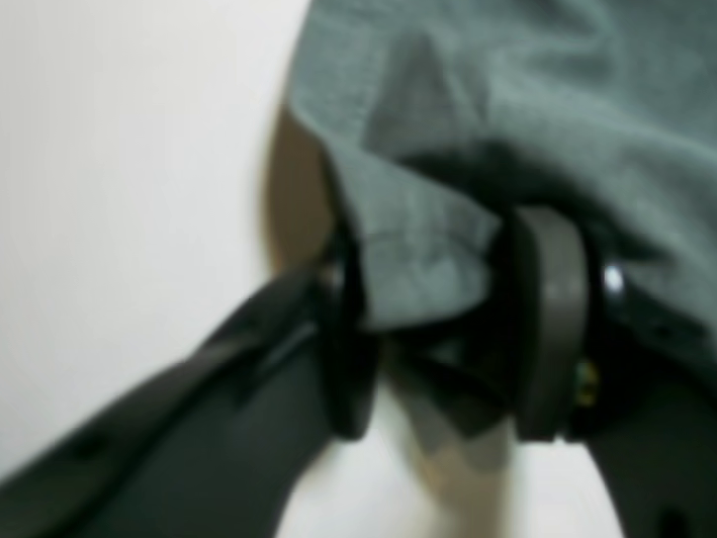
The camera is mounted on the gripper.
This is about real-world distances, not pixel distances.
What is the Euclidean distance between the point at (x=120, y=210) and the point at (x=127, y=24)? 1.5 inches.
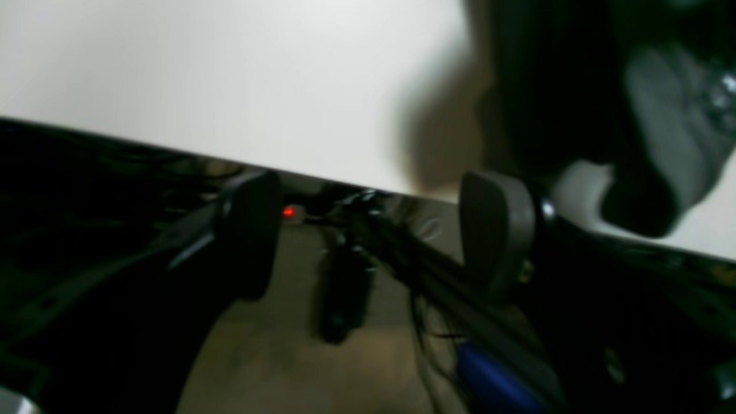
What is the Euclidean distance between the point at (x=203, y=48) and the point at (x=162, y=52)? 0.4 inches.
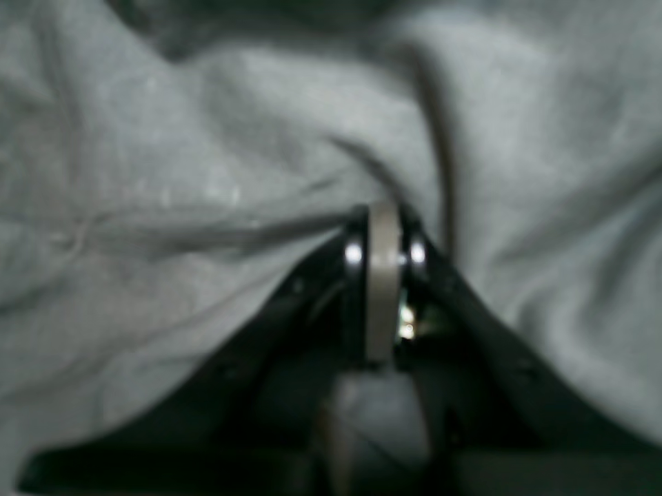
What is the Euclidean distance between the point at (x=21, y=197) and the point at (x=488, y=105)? 6.8 inches.
